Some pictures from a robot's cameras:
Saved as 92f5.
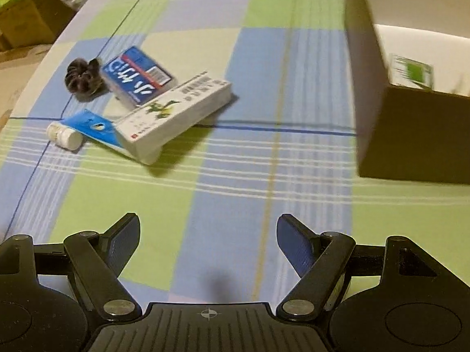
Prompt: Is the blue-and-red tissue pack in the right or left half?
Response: left

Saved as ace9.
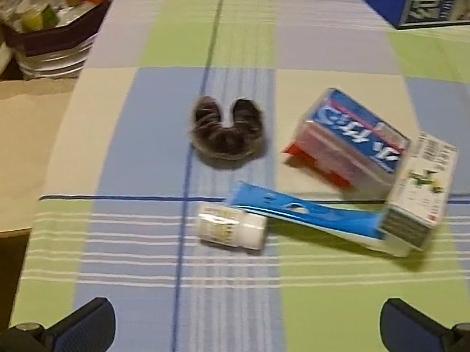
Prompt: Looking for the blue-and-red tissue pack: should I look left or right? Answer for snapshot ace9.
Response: right

